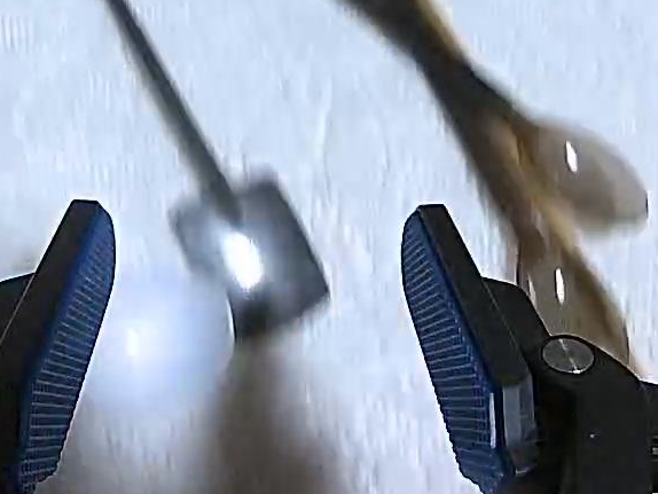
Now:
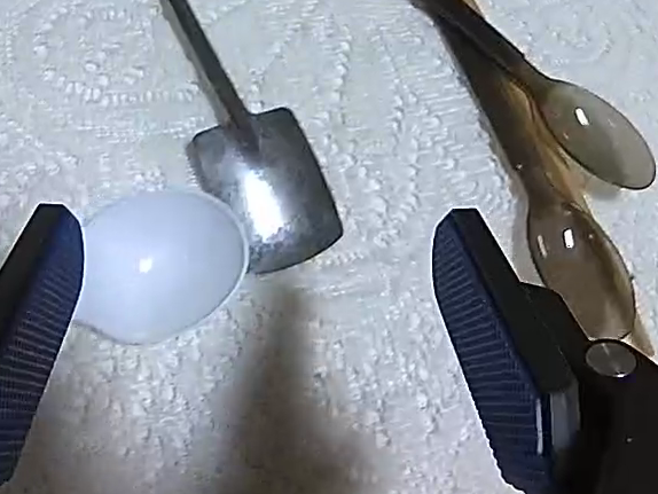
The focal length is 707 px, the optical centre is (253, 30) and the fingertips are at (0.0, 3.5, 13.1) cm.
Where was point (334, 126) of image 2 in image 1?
[317, 185]
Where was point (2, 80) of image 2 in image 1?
out of view
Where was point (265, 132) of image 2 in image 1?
[247, 196]
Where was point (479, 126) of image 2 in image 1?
[467, 173]
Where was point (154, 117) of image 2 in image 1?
[136, 187]
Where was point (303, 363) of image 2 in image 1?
[293, 419]
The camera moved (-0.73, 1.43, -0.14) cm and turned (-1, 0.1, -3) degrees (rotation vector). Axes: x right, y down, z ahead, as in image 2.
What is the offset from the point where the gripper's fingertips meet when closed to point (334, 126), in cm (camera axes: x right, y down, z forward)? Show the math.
Same point in image 1: (317, 185)
Lens distortion: small
Without the rotation = (317, 185) rotated by (1, -0.1, 3) degrees = (308, 175)
Disparity in y = 175 - 126 = 49 px
Pixels from centre = 175 - 30 = 145 px
Depth = (focal length * move down - pixels from centre * move ahead) / disparity = (707 * 1.43 - 145 * (-0.14)) / 49 = (1011.01 - (-20.3)) / 49 = 1031.31 / 49 = 21.0 cm
Right of the camera = (x - centre x) * depth / focal length = (334 - 253) * 21.0 / 707 = 2.4 cm
Down from the camera = (y - centre y) * depth / focal length = (126 - 30) * 21.0 / 707 = 2.9 cm
From the fingertips = (right, down, depth) - fingertips = (2.4, 2.9, 21.0) - (0.0, 3.5, 13.1) = (2.4, -0.6, 7.9) cm
Between the fingers? no
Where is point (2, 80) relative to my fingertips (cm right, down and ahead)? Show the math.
Same point in image 1: out of view, so can't triangulate
Depth by eye: about 18.0 cm
Right of the camera: about -6.7 cm
Down from the camera: about 1.4 cm
From the fingertips = (right, down, depth) - fingertips = (-6.7, 1.4, 18.0) - (0.0, 3.5, 13.1) = (-6.7, -2.1, 4.9) cm
Between the fingers? no
